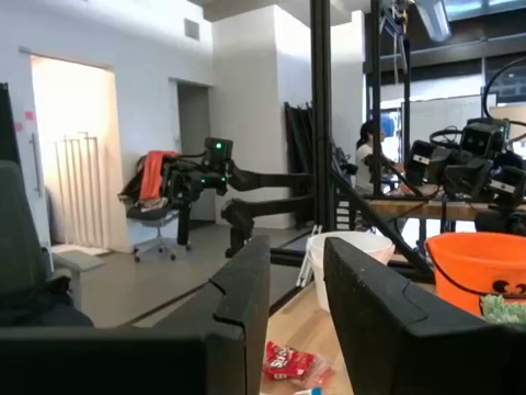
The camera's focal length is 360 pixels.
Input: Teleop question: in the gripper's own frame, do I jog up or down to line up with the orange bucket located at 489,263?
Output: Go down.
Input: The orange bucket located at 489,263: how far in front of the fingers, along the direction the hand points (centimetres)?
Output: It's 28.5 centimetres.
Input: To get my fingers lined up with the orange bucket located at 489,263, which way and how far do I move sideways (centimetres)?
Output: It comes to 25.7 centimetres to the right.
